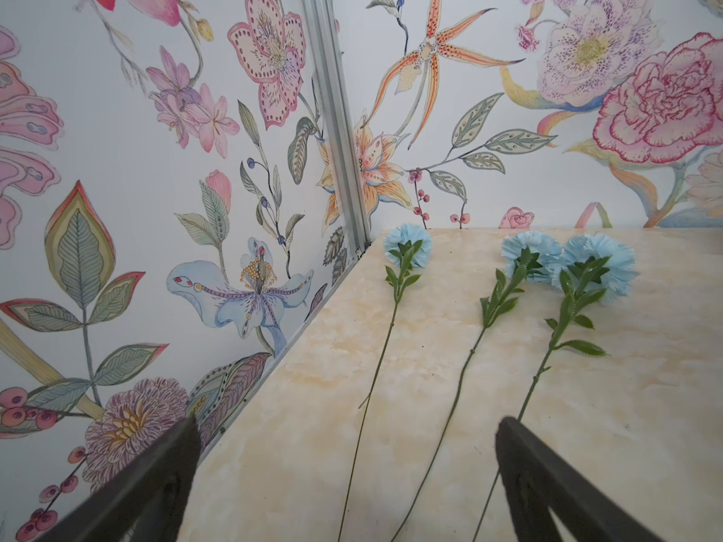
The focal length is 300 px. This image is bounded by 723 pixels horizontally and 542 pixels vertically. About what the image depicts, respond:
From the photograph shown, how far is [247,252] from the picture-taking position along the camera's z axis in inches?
14.77

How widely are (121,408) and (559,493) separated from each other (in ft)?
1.042

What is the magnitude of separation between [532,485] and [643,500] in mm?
181

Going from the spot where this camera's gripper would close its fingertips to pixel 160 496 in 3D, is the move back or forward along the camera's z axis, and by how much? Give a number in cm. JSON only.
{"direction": "back", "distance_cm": 1.8}

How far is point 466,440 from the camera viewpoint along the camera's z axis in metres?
0.237

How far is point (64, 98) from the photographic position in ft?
0.700

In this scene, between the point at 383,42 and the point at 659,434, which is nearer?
the point at 659,434

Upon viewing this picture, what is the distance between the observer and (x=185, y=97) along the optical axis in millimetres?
296

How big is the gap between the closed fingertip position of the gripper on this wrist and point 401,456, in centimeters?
16.4

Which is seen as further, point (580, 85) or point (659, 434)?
point (580, 85)

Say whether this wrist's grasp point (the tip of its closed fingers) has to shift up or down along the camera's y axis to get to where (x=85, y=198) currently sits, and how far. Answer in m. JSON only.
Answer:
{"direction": "up", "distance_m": 0.102}

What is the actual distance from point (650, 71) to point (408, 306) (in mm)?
390

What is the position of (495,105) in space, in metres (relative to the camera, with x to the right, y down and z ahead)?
(0.194, -0.225, 0.447)

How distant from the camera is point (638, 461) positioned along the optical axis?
0.680 ft

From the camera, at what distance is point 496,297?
340 millimetres

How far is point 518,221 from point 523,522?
49.5 cm

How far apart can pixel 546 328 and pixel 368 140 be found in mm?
392

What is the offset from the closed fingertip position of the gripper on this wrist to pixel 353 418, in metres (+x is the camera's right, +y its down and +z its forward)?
(-0.004, 0.072, 0.172)

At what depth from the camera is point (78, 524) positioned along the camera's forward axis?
0.058 metres

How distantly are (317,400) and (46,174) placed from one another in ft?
0.886

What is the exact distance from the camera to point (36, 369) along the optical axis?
20.4 cm

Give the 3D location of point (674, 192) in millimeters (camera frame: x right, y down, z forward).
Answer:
(414, -98, 420)

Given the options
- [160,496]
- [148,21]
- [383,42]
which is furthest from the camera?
[383,42]

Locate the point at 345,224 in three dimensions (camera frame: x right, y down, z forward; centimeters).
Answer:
(-3.3, -8.7, 59.5)

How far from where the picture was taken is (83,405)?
9.06 inches

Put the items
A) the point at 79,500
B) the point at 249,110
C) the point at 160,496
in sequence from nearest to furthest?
the point at 160,496 → the point at 79,500 → the point at 249,110
